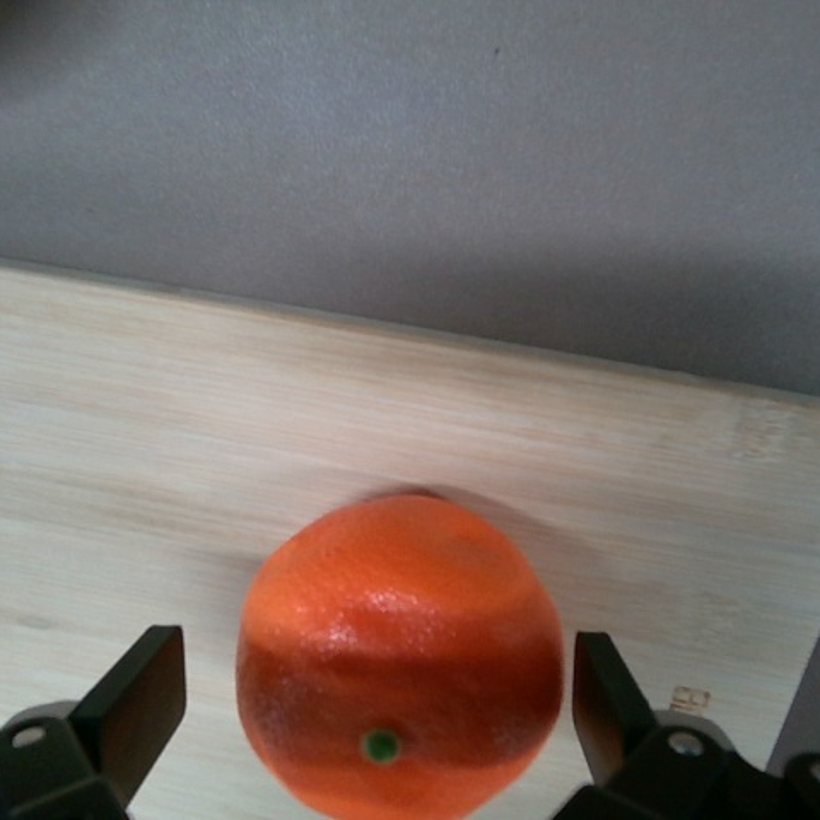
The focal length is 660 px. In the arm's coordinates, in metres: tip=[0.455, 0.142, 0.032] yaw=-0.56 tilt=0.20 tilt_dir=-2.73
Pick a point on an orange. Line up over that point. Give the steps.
Orange: at (402, 655)
Where the gripper would land: (380, 667)
Error right in the image ≈ 0.011 m
Error up in the image ≈ 0.024 m
Image right, in the arm's axes = (cos(yaw), sin(yaw)) = (cos(-0.56), sin(-0.56)) = (0.847, -0.531)
Image up, in the arm's axes = (-sin(yaw), cos(yaw)) = (0.531, 0.847)
Move = error right × image right + error up × image up = 0.011 × (0.847, -0.531) + 0.024 × (0.531, 0.847) = (0.022, 0.014) m
New position = tip + move = (0.455, 0.142) + (0.022, 0.014) = (0.477, 0.156) m
Distance to move = √(0.022² + 0.014²) = 0.026 m
Lined up before the move (within 0.02 m)? 0.026 ≥ 0.02, so no
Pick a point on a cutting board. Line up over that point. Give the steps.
Cutting board: at (383, 429)
Where the gripper would land: (380, 667)
Error right in the image ≈ 0.000 m
Error up in the image ≈ 0.055 m
Image right, in the arm's axes = (cos(yaw), sin(yaw)) = (cos(-0.56), sin(-0.56)) = (0.847, -0.531)
Image up, in the arm's axes = (-sin(yaw), cos(yaw)) = (0.531, 0.847)
Move = error right × image right + error up × image up = 0.000 × (0.847, -0.531) + 0.055 × (0.531, 0.847) = (0.029, 0.047) m
New position = tip + move = (0.455, 0.142) + (0.029, 0.047) = (0.484, 0.189) m
Distance to move = √(0.029² + 0.047²) = 0.055 m
Lined up before the move (within 0.02 m)? 0.055 ≥ 0.02, so no
